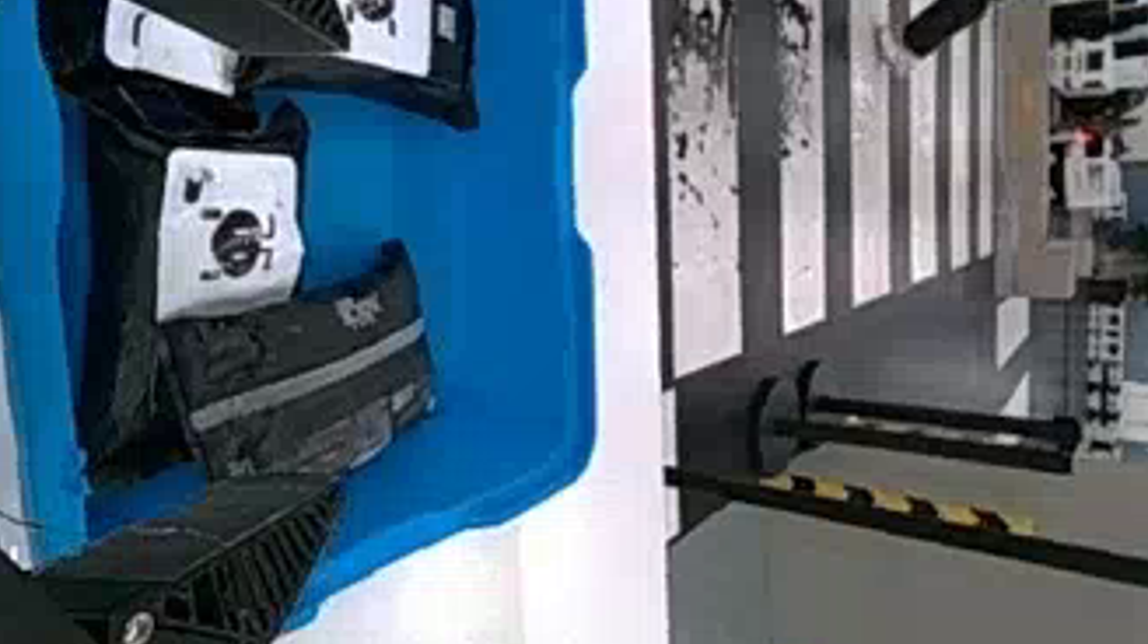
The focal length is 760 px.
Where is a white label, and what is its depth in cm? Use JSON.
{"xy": [229, 229], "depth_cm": 26.4}
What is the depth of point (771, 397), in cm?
253.1
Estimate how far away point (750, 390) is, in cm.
245.9
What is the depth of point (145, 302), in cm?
24.8
